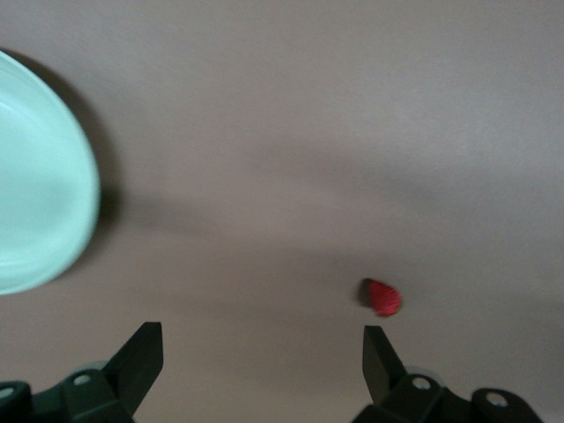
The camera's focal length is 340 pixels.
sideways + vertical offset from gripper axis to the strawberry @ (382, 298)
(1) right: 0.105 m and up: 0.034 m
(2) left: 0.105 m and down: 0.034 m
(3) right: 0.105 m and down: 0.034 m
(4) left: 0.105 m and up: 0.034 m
3
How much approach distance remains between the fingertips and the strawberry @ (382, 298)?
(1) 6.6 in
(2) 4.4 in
1
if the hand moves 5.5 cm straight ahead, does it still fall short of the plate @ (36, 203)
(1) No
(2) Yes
2
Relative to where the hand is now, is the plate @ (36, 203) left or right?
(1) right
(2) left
2
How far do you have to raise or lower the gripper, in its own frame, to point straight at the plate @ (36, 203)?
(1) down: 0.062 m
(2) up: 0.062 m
2
